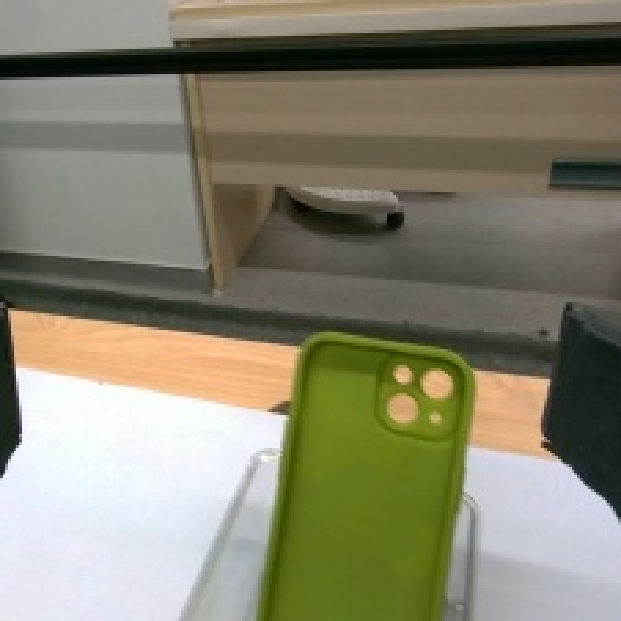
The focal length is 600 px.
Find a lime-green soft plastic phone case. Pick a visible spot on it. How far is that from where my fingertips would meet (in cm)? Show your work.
Where the fingertips would meet: at (276, 336), depth ≈ 11.2 cm
Lime-green soft plastic phone case: at (383, 397), depth ≈ 26.3 cm
Forward = object depth − fingertip depth = 26.3 − 11.2 = 15.1 cm
Right of the fingertips ≈ 6.0 cm
Down from the fingertips ≈ 3.8 cm
Straight-line distance = √(forward² + right² + down²) = √(15.1² + 6.0² + 3.8²) = 16.7 cm
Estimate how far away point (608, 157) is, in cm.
119.4
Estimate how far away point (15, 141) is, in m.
1.632
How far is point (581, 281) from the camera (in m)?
1.583
